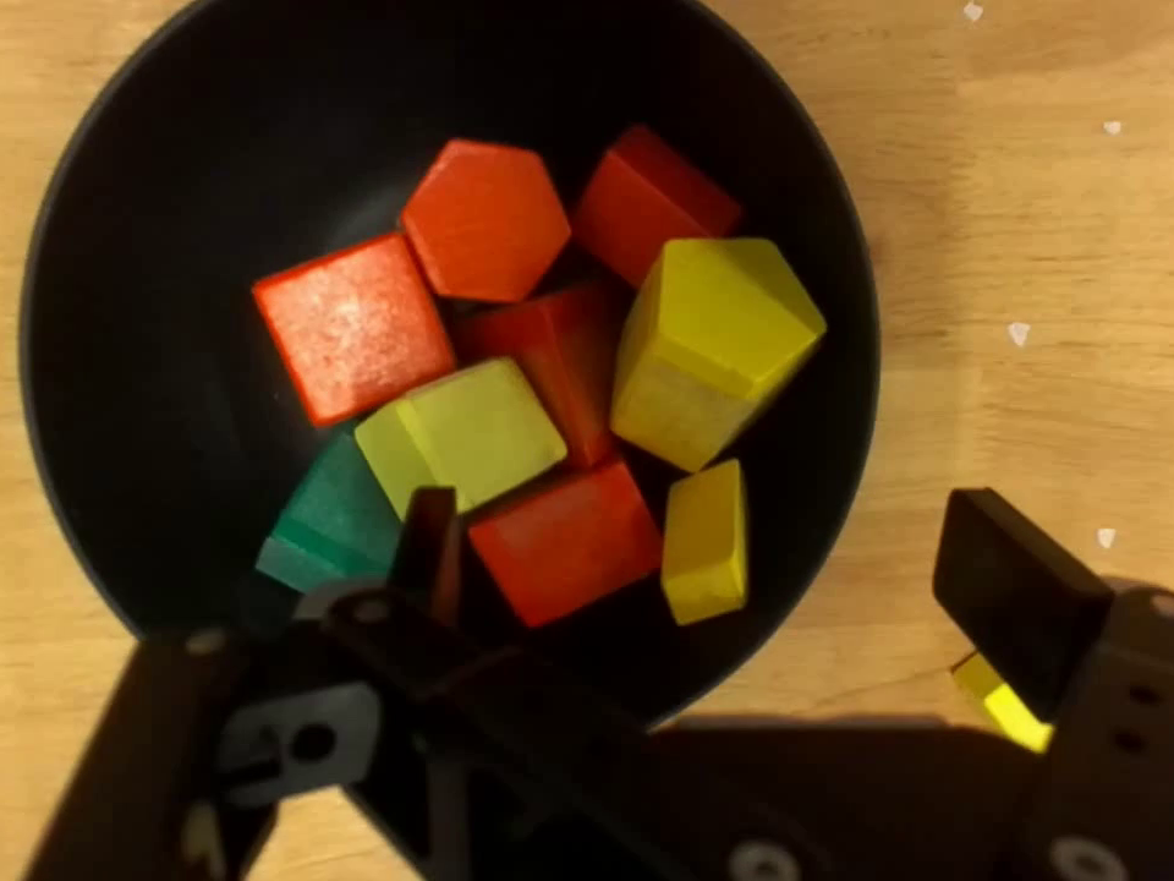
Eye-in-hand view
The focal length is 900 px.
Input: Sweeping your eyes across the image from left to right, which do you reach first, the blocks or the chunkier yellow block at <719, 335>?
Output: the blocks
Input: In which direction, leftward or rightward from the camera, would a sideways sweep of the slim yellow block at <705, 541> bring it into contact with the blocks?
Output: leftward
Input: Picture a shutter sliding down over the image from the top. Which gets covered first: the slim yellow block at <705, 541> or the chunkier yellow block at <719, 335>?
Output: the chunkier yellow block
